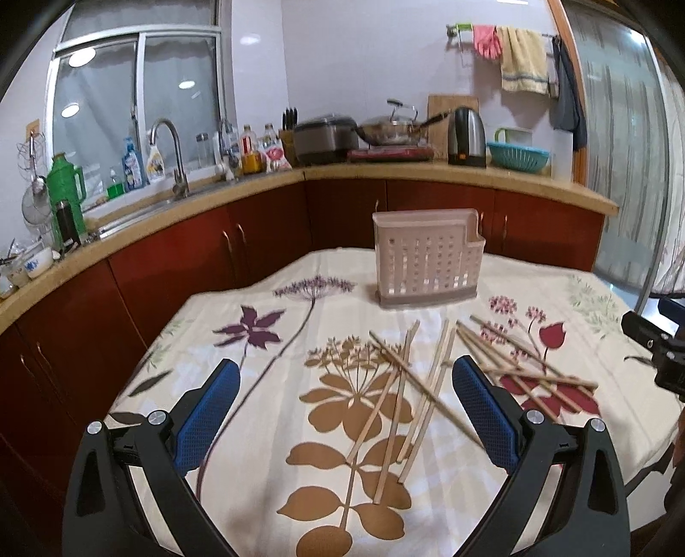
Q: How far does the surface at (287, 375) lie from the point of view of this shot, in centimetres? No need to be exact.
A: about 33 cm
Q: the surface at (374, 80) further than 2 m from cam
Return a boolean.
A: false
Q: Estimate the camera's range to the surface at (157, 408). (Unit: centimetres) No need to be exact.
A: about 27 cm
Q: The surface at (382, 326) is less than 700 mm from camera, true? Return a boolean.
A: true
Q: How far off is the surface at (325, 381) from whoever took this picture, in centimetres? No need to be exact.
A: about 31 cm
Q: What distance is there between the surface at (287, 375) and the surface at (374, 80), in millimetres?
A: about 1499 mm
